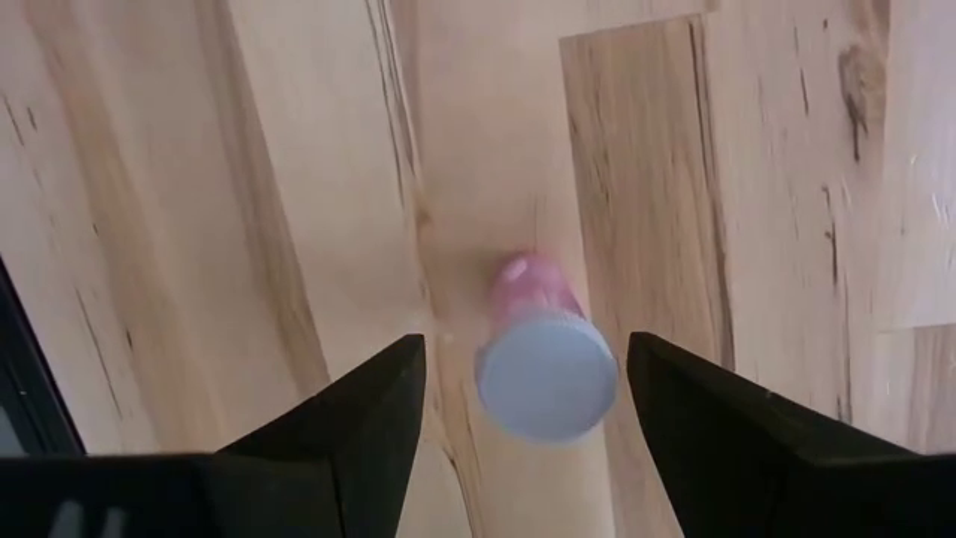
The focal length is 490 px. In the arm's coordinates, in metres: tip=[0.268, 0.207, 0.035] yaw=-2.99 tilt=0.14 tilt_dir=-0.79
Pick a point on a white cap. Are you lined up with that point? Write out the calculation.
White cap: pixel (545, 368)
Where the gripper would land: (536, 349)
Error right in the picture ≈ 0.002 m
Error up in the picture ≈ 0.004 m
Picture right, in the arm's axes = (cos(yaw), sin(yaw)) = (cos(-2.99), sin(-2.99)) = (-0.989, -0.151)
Picture up, in the arm's axes = (-sin(yaw), cos(yaw)) = (0.151, -0.989)
Move = error right · picture right + error up · picture up = 0.002 · (-0.989, -0.151) + 0.004 · (0.151, -0.989) = (-0.001, -0.004) m
Target = tip + move = (0.268, 0.207) + (-0.001, -0.004) = (0.267, 0.203) m
Length of the move = √((-0.001)² + (-0.004)²) = 0.004 m
Lined up (within 0.02 m)? 0.004 < 0.02, so yes
